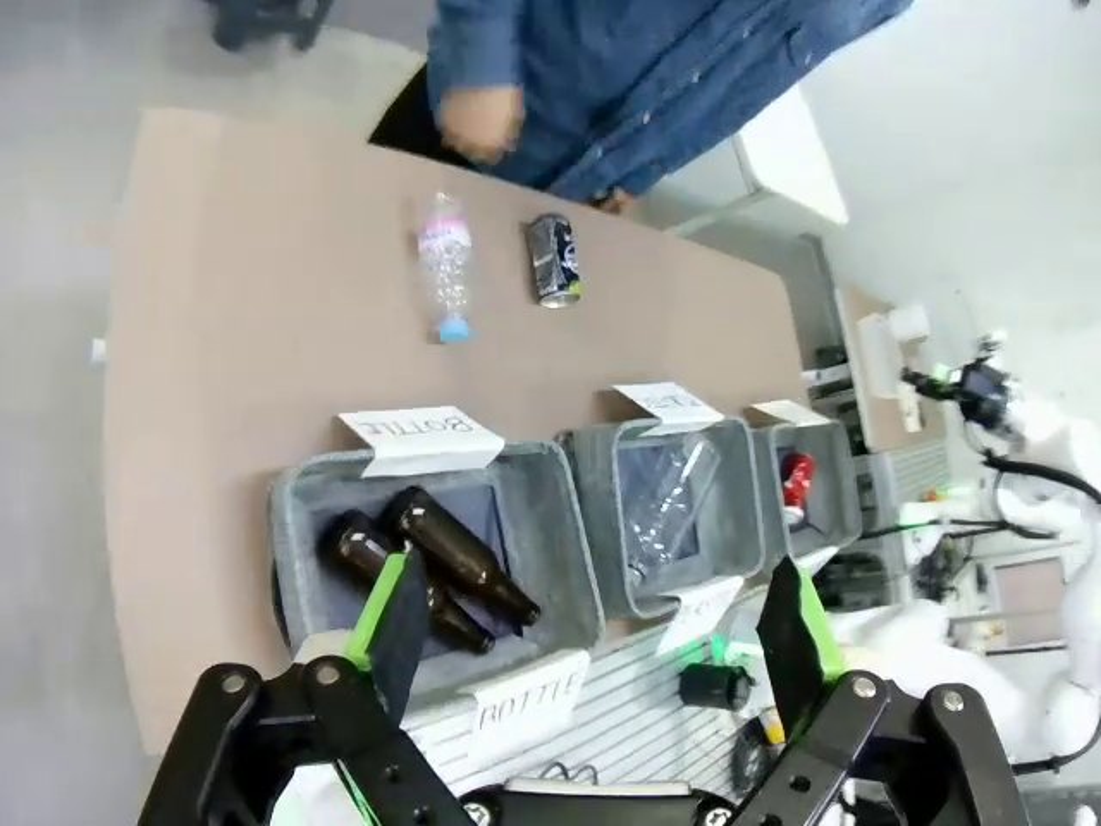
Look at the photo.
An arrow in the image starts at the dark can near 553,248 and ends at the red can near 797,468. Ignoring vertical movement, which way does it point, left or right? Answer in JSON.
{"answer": "right"}
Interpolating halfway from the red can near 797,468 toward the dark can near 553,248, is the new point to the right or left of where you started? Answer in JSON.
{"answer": "left"}
